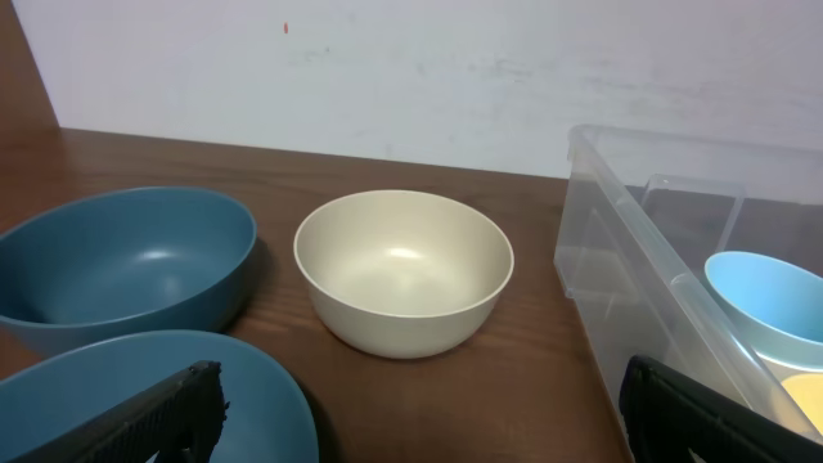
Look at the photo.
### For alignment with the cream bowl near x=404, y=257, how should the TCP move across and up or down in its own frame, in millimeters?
9mm left and 120mm down

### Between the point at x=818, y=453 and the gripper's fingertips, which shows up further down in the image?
the point at x=818, y=453

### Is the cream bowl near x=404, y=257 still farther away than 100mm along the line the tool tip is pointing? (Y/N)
Y

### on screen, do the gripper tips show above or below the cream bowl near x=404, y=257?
below

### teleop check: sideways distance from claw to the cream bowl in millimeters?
9mm left

